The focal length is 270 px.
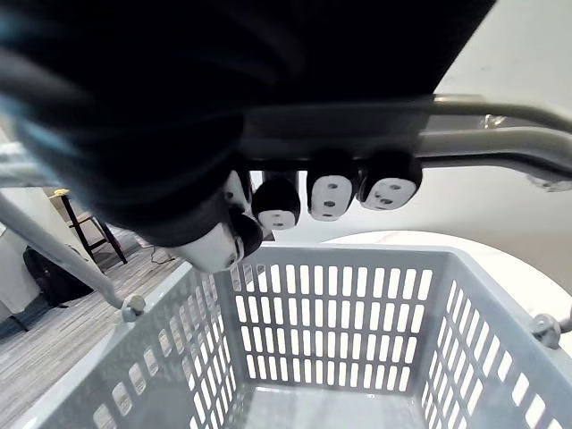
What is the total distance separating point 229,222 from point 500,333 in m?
0.171

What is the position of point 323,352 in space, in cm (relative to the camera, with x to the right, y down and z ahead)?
(5.1, 14.5, 30.7)

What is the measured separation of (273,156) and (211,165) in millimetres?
24

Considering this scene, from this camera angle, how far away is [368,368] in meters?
0.304

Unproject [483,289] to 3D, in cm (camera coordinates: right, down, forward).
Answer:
(13.5, 4.2, 17.8)

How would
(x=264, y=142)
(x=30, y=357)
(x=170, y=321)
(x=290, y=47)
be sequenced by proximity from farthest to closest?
(x=30, y=357) > (x=170, y=321) > (x=264, y=142) > (x=290, y=47)

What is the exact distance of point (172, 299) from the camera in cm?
21.0

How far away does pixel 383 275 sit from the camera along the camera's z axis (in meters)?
0.259

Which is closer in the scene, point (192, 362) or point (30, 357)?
point (192, 362)

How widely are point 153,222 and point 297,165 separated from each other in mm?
44

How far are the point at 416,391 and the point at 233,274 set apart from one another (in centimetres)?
23.7

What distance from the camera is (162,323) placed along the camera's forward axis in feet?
0.634

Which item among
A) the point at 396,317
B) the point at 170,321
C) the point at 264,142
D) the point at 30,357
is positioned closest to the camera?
the point at 264,142

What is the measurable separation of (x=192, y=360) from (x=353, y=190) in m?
0.226

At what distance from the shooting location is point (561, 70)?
44.1 centimetres

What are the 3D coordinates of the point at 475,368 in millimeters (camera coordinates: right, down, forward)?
(136, 99, 186)

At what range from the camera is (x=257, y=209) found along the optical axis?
0.090 metres

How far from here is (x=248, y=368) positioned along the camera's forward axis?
340mm

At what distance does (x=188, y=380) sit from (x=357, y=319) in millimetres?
172

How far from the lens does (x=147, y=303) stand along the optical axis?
188mm

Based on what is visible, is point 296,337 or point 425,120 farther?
point 296,337

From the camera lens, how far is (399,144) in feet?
0.242

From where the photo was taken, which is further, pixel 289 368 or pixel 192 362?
pixel 289 368
